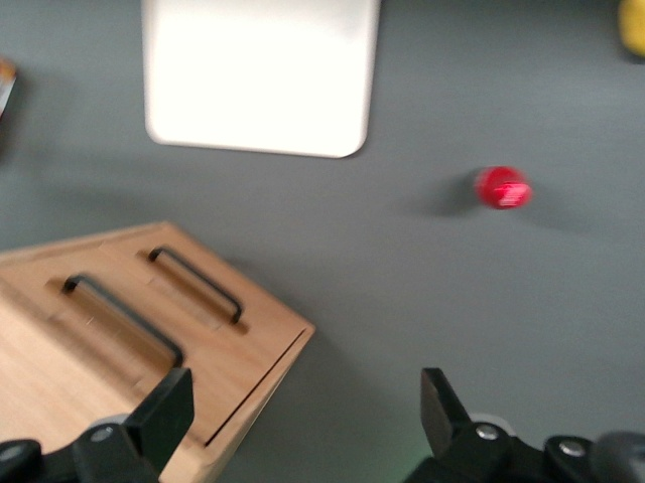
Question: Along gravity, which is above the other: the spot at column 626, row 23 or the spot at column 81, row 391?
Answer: the spot at column 81, row 391

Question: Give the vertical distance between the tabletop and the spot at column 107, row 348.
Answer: ~311mm

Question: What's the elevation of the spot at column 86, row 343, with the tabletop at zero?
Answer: ~322mm

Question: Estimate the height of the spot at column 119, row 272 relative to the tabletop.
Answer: ~196mm

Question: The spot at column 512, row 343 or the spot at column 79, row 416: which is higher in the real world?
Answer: the spot at column 79, row 416

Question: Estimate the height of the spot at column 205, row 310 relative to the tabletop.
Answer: ~150mm

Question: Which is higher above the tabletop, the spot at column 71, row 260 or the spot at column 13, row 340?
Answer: the spot at column 13, row 340

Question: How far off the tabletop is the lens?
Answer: ~612mm

